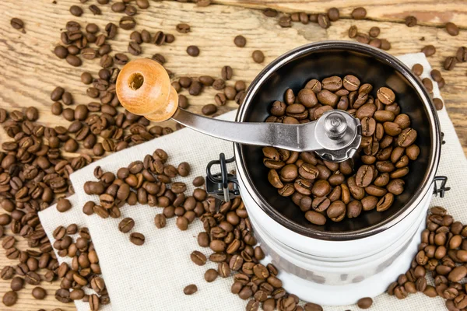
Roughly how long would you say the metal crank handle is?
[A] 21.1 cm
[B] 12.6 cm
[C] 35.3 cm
B
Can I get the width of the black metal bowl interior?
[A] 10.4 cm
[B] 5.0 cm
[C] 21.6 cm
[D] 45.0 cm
A
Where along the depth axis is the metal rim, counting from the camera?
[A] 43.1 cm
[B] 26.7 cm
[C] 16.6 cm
A
